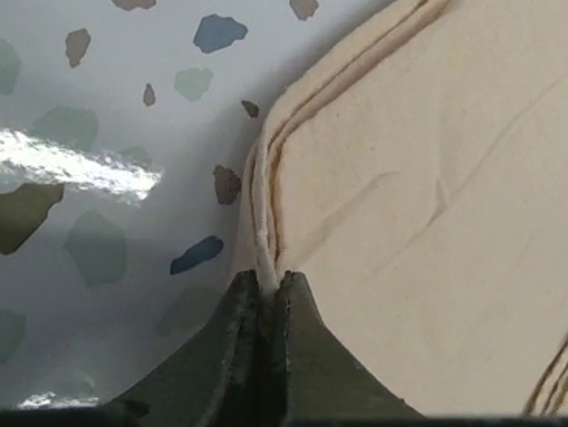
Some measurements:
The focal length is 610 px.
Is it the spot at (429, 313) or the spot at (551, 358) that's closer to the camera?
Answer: The spot at (429, 313)
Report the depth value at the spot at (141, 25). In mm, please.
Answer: Around 139 millimetres
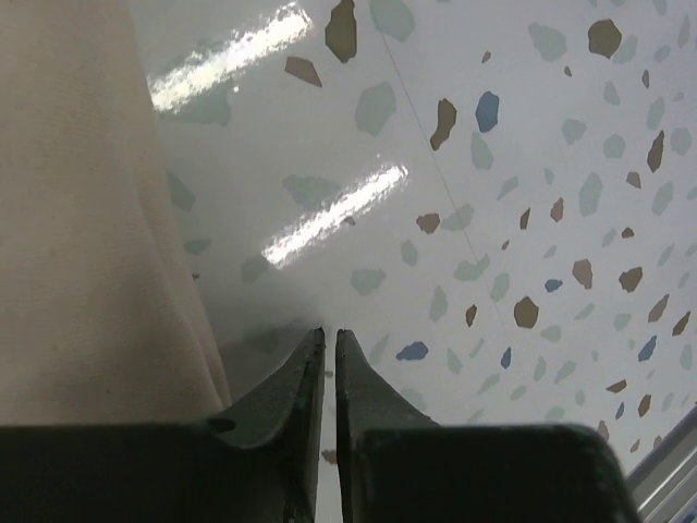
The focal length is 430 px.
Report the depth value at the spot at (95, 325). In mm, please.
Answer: Around 125 millimetres
